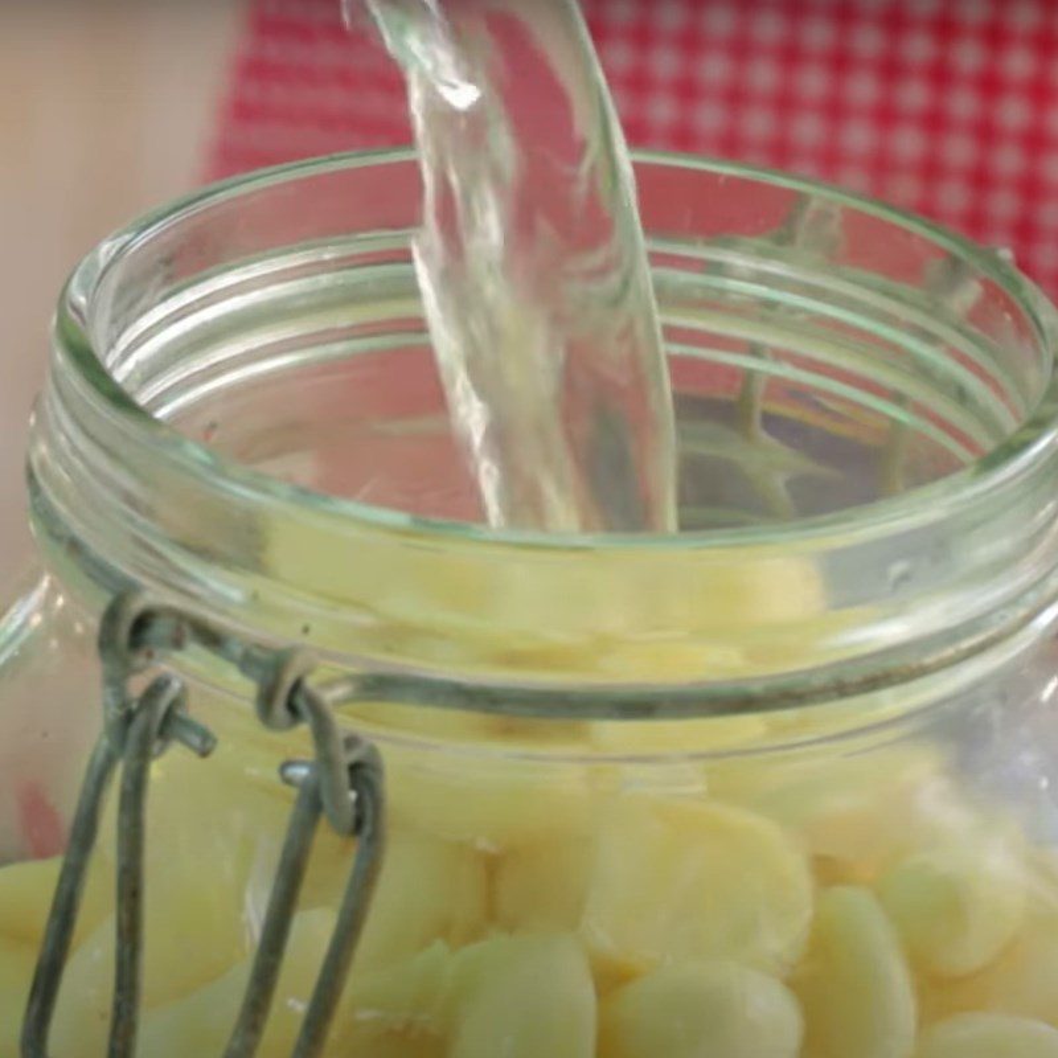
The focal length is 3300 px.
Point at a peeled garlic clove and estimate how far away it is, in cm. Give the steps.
Pixel: (694, 888)
Opposite edges: (591, 880), (811, 895)
Apparent span = √((811 − 591)² + (895 − 880)²) = 221 px
Real span ≈ 2.0 cm
Distance = focal length × real span / apparent span = 3300 × 2.0 / 221 = 29.9 cm
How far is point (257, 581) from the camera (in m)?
0.294
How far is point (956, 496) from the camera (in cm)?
29.7
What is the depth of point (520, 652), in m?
0.290
